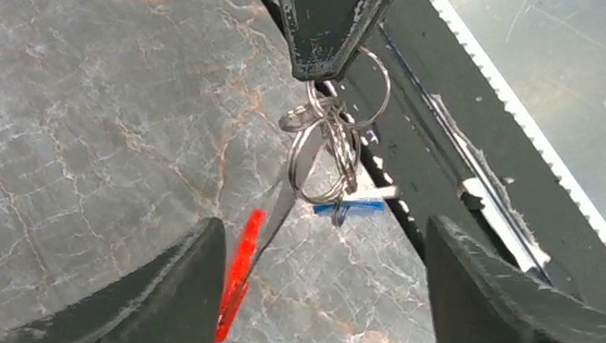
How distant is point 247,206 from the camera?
0.326 metres

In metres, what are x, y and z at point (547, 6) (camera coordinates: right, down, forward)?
(0.201, -0.135, 0.434)

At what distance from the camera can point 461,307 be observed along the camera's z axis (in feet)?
0.369

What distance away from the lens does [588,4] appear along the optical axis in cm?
44.4

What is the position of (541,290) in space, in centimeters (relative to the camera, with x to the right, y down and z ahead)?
(4.2, 2.1, 9.4)

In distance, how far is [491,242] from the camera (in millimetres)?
347

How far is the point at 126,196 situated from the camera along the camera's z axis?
31.5 centimetres

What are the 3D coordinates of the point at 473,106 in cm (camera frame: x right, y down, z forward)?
(12.1, -4.6, 38.0)

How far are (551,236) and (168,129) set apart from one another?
0.836 ft

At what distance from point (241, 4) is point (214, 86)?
70 mm

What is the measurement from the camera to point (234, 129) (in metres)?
0.343

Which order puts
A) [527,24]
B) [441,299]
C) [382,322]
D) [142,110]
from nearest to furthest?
[441,299] < [382,322] < [142,110] < [527,24]

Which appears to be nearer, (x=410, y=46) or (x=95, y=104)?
(x=95, y=104)

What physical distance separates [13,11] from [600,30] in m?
0.436

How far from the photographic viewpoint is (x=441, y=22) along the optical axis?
15.98 inches

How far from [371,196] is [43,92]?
0.679 feet

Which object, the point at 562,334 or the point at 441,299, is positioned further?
the point at 441,299

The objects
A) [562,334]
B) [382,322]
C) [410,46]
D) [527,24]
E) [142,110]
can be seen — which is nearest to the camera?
[562,334]

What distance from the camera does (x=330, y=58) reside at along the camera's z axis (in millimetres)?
146

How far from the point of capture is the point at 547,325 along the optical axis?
0.077m

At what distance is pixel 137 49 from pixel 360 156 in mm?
159

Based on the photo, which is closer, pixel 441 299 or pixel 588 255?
pixel 441 299

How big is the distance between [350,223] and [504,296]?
0.797ft
